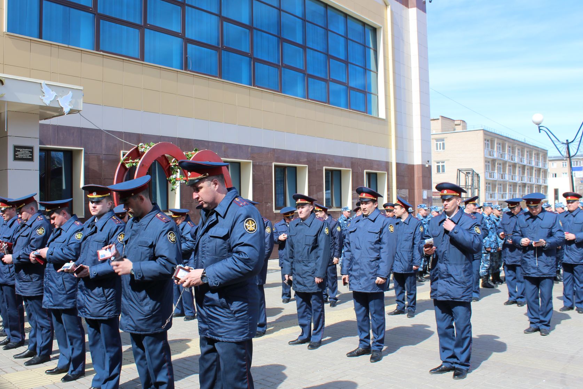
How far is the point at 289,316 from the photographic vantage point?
9.67 metres

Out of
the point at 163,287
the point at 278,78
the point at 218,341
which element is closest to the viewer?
the point at 218,341

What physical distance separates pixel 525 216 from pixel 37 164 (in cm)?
989

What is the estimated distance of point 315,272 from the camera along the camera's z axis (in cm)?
746

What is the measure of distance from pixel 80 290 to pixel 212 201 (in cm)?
234

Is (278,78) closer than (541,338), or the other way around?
(541,338)

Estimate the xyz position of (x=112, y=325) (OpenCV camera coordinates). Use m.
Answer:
(-1.87, 1.36, 5.29)

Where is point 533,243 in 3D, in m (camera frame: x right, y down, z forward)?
(3.81, 0.77, 8.18)

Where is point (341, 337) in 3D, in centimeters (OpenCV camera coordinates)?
(77, 221, 796)

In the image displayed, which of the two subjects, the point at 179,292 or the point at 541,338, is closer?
the point at 541,338

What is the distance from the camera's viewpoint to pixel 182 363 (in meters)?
6.49

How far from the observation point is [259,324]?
322 inches

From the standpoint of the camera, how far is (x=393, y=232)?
696cm

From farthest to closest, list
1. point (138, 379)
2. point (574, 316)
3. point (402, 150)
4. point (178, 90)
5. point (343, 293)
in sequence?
point (402, 150) → point (178, 90) → point (343, 293) → point (574, 316) → point (138, 379)

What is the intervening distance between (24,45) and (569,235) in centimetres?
1242

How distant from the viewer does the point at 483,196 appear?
66.7 meters

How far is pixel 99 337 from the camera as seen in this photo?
5465 mm

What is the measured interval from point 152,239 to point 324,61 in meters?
18.3

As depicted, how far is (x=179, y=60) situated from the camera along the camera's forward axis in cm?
1565

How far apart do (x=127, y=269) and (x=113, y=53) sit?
11400 mm

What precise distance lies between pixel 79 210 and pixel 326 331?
317 inches

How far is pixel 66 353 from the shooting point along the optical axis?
19.9 feet

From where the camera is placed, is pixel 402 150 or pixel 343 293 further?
pixel 402 150
